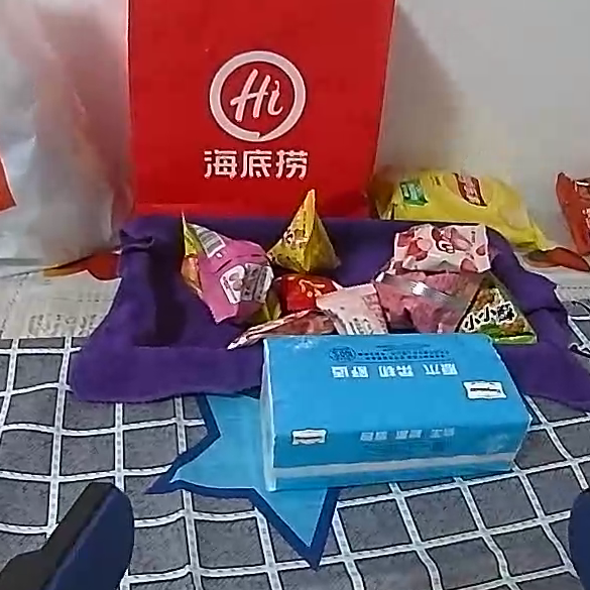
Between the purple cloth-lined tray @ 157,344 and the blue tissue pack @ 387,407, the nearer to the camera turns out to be the blue tissue pack.
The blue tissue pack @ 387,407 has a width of 92 millimeters.
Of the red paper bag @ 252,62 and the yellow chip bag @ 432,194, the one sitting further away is the yellow chip bag.
